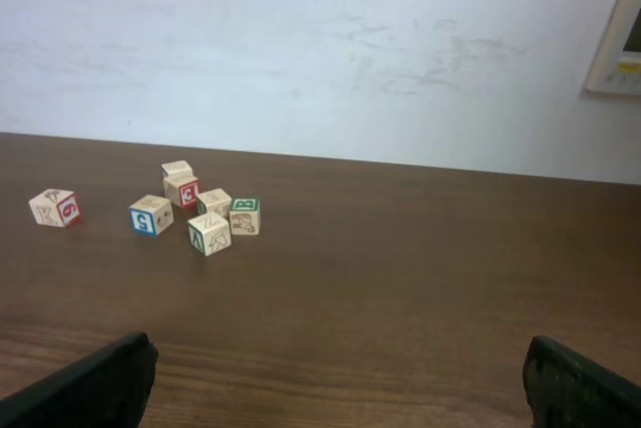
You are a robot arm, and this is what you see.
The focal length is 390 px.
How far ahead of your fingertips is the pale block at x=207, y=226, counting only the way the gripper faces?
1. 124 mm
2. 183 mm
3. 83 mm
4. 270 mm
4.
gripper to the pale block at x=207, y=226: go left or go right?
1. left
2. right
1.
